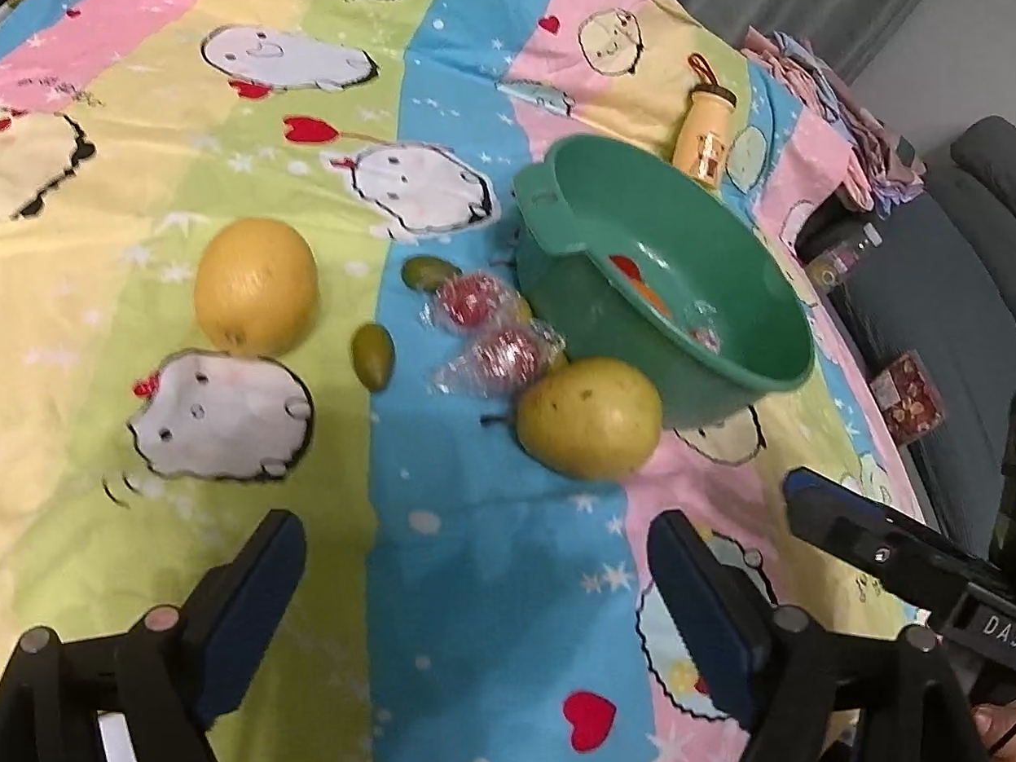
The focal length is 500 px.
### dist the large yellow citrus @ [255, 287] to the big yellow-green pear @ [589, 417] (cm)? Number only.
13.8

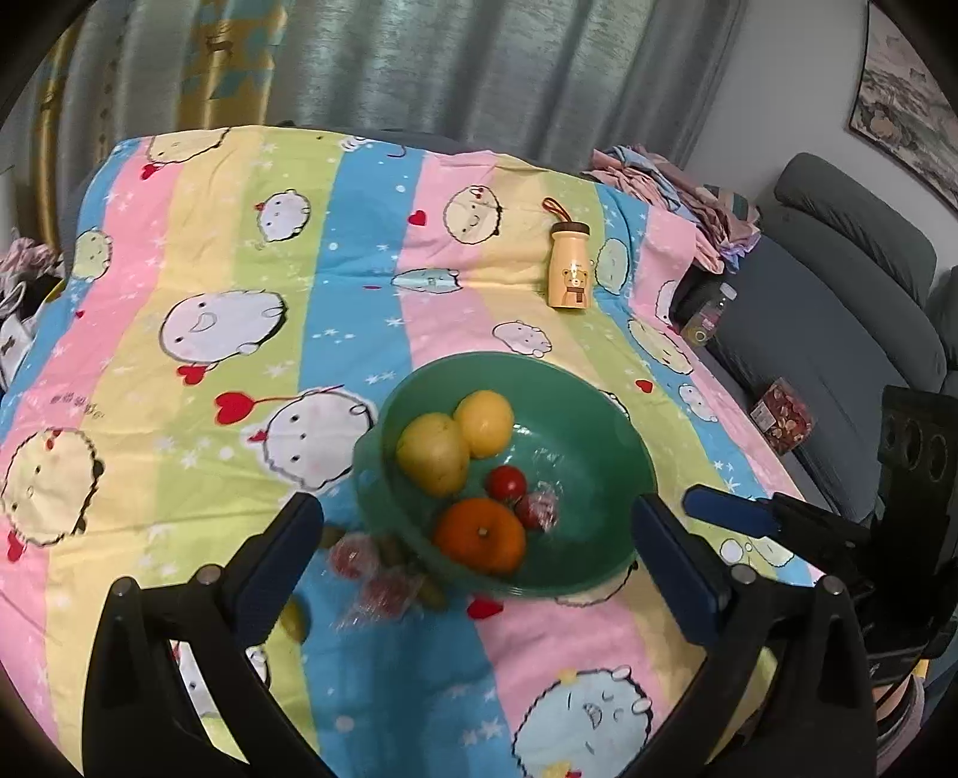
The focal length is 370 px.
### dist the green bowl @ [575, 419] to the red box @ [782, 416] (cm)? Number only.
51.7

